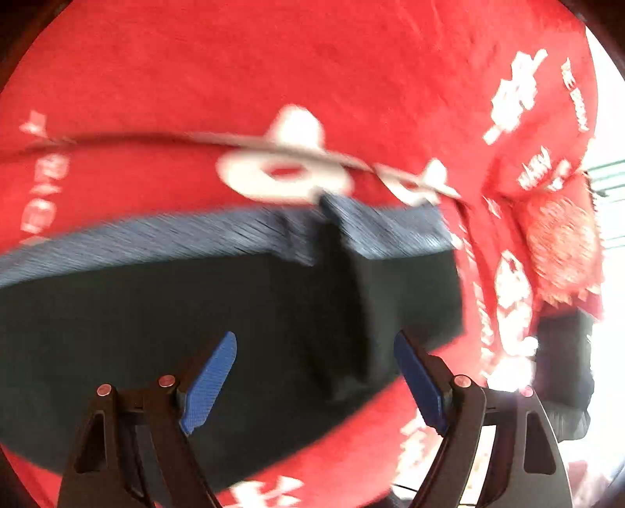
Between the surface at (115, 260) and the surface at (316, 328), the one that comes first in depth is the surface at (115, 260).
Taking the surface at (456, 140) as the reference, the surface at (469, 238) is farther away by 14.1 centimeters.
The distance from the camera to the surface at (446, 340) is 27.3 centimeters.
